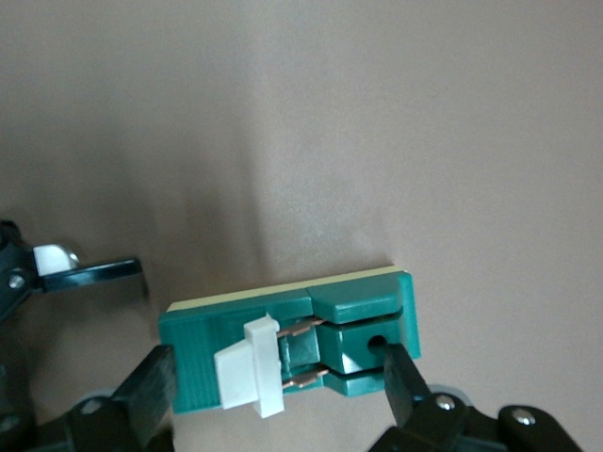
Q1. what depth is the spot at pixel (398, 55) at
Use inches. Return JSON.
A1. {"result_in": 8}

Q2. What depth does the camera see the spot at pixel (310, 169) at? Use inches. Return JSON.
A2. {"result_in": 7}

Q3. Find out if the spot at pixel (359, 129) is farther than 3.9 inches from the camera
Return JSON.
A3. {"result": true}

Q4. Please compute the straight-line distance between the spot at pixel (398, 55) and the spot at pixel (317, 392). Use inches. Return JSON.
A4. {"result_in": 7}

Q5. What's the spatial distance between the spot at pixel (372, 75) and the spot at pixel (359, 129)? Use inches. Return JSON.
A5. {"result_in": 1}

Q6. I need the actual distance from the spot at pixel (325, 122) to the spot at pixel (222, 250), not the on-screen one. Use inches. Return JSON.
A6. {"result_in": 3}

Q7. Depth to the spot at pixel (222, 250), please. Use inches. Return JSON.
A7. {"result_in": 7}

Q8. Estimate the distance between the camera and the spot at pixel (372, 75). Use inches. Return JSON.
A8. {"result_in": 8}

